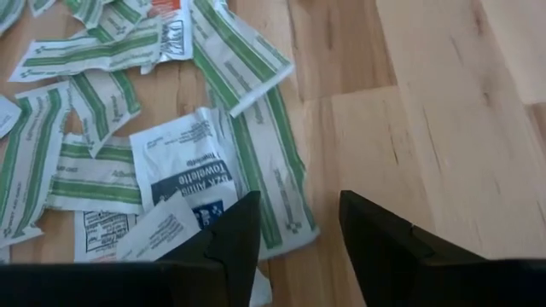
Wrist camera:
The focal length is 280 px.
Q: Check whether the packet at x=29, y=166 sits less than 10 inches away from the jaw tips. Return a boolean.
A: True
